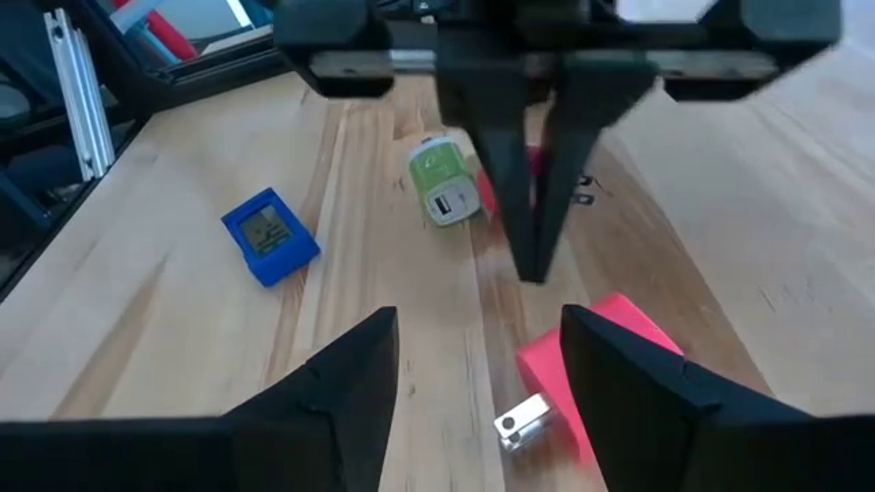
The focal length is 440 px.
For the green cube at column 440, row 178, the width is 0.026 m.
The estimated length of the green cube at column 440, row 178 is 0.045 m.
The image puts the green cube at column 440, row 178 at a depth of 0.208 m.
